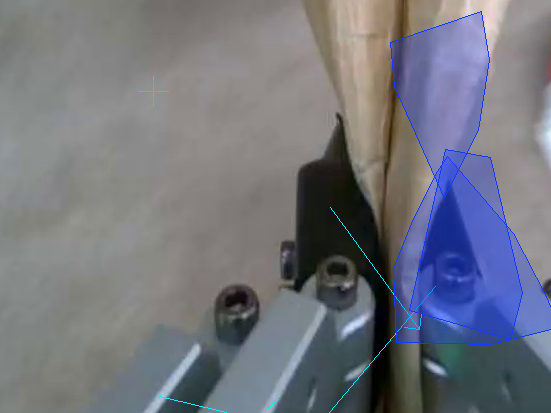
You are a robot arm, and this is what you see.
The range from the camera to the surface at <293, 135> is 0.352 metres.
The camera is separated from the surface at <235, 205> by 0.335 metres.
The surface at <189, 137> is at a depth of 0.339 metres.
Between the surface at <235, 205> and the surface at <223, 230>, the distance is 0.015 metres.
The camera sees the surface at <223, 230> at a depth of 0.331 metres.
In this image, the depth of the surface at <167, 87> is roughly 0.343 metres.
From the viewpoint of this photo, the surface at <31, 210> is 0.314 metres away.
